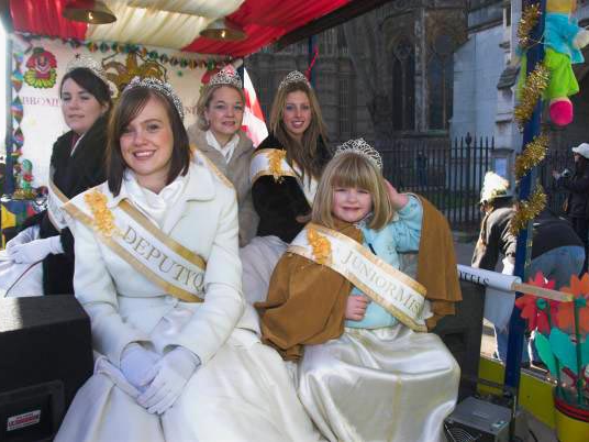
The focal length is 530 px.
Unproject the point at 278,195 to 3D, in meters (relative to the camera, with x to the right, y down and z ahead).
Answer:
(-0.10, -0.17, 3.45)

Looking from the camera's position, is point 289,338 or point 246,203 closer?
point 289,338

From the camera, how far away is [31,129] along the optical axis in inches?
242

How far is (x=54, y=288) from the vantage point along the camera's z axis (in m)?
2.99

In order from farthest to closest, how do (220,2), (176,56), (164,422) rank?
1. (176,56)
2. (220,2)
3. (164,422)

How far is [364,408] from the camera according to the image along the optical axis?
229 centimetres

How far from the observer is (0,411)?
1728 millimetres

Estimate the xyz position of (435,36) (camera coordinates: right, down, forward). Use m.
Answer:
(6.23, -8.12, 23.76)

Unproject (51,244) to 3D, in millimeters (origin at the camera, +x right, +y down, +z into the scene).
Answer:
(-1404, 136, 3055)

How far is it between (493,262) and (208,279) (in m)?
2.74

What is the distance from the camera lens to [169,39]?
5923mm

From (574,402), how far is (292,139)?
220 centimetres

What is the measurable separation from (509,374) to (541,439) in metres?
0.36

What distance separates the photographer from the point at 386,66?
82.9 feet

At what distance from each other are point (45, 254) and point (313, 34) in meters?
3.27

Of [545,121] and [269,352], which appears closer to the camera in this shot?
[269,352]

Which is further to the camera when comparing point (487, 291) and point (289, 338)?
point (487, 291)

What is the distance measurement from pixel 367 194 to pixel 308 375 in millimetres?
973

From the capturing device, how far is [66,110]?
317cm

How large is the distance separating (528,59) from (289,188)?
155 cm

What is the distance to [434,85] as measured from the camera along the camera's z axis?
2393 centimetres

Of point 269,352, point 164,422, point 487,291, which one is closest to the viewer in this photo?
point 164,422

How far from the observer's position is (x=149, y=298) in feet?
7.93
